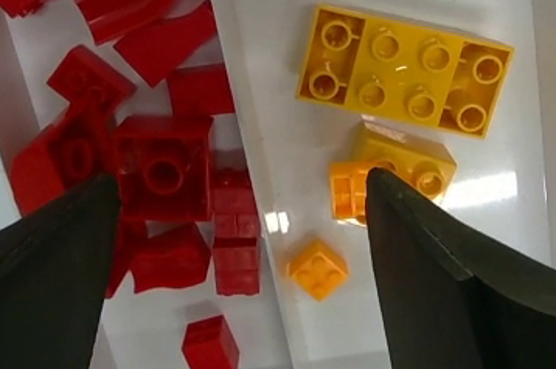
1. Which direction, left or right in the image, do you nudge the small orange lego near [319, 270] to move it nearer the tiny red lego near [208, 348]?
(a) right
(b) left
b
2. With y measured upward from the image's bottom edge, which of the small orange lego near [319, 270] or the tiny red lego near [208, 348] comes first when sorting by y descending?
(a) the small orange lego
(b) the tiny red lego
a
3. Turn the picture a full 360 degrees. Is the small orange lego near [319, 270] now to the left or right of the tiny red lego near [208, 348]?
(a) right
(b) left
a
